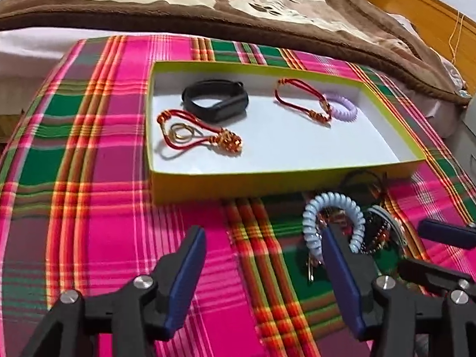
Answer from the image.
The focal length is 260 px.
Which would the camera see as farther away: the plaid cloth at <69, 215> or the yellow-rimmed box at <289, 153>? The yellow-rimmed box.
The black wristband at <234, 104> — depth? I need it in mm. 243 millimeters.
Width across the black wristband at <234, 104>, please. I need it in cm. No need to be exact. 6 centimeters.
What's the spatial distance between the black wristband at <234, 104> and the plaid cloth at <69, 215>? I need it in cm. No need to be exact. 17 centimeters.
